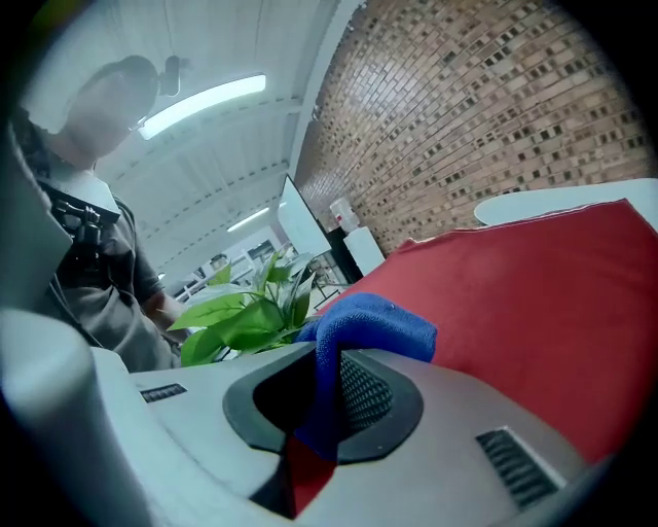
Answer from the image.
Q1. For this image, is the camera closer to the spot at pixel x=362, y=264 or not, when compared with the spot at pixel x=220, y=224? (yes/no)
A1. yes

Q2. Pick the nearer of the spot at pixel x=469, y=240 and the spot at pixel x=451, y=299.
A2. That would be the spot at pixel x=451, y=299.

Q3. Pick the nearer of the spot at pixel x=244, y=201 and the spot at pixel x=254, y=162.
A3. The spot at pixel x=254, y=162 is in front.

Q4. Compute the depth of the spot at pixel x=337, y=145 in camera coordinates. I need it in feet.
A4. Depth: 5.5 feet.

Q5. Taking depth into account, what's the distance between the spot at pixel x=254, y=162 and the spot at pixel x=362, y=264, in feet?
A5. Around 9.4 feet.

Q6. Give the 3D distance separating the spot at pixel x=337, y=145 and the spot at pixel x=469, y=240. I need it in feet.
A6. Around 6.6 feet.

